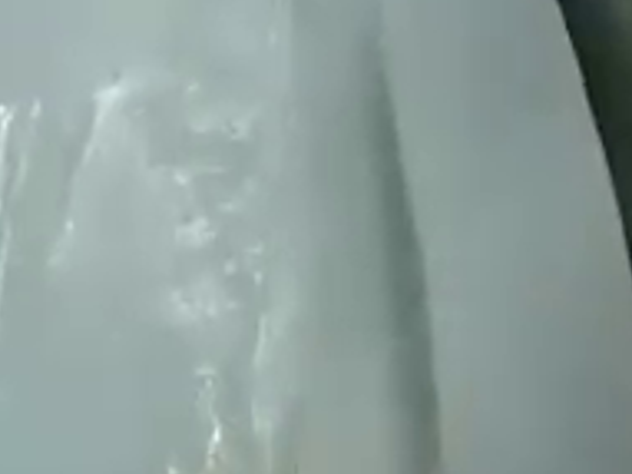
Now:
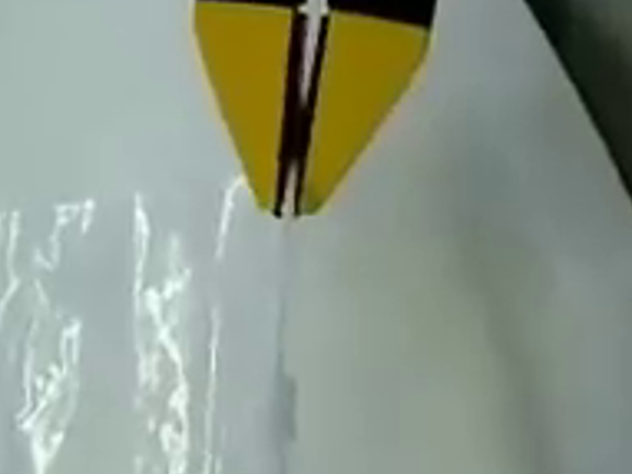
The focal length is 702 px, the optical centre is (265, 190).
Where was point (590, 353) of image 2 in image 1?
[505, 331]
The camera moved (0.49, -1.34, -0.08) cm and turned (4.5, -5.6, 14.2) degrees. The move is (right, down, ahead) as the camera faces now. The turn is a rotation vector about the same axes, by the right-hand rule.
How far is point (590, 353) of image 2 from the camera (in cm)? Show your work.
Match in image 1: (505, 331)
Lens distortion: too large to triangulate
Depth by eye ≈ 20.8 cm
